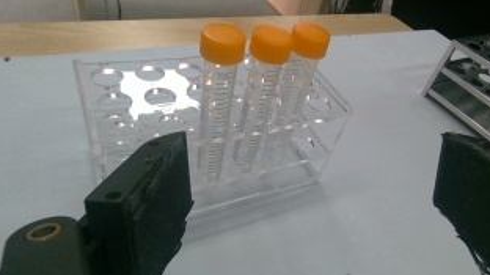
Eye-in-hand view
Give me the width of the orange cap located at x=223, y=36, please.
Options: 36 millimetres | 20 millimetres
20 millimetres
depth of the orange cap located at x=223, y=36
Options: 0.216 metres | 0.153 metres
0.153 metres
